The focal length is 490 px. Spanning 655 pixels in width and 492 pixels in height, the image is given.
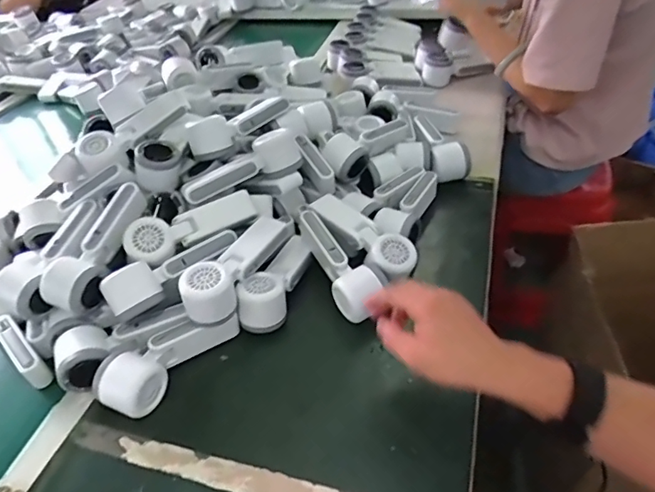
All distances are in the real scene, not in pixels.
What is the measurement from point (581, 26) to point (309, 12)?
0.778 m

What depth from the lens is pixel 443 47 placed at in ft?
3.527

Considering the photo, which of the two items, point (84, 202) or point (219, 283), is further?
point (84, 202)

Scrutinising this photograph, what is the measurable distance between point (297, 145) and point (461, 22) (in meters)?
0.490

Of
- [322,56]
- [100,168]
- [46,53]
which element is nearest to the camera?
[100,168]

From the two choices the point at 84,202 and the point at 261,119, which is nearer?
the point at 84,202

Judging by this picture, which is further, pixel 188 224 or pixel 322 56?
pixel 322 56

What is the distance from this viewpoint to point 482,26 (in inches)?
38.13

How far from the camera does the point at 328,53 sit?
1.101 m

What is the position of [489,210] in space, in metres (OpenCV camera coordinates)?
(0.244, -0.053, 0.746)

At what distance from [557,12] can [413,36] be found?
47.6cm

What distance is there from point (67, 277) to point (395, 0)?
1.124 m

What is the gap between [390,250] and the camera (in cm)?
61.1

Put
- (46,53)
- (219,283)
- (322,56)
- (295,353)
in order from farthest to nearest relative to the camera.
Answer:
(46,53), (322,56), (295,353), (219,283)

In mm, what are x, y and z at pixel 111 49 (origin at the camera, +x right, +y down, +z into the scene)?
(-535, -484, 1224)

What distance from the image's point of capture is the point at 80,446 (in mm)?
511

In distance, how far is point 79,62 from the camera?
121.9 cm

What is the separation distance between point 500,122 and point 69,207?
2.471 ft

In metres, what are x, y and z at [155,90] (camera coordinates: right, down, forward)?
(-0.304, -0.275, 0.874)

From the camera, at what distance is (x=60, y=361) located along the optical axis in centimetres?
54.4

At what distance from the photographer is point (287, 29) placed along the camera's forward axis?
1.424 meters

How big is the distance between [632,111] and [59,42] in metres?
1.353

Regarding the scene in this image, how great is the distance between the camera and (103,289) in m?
0.560
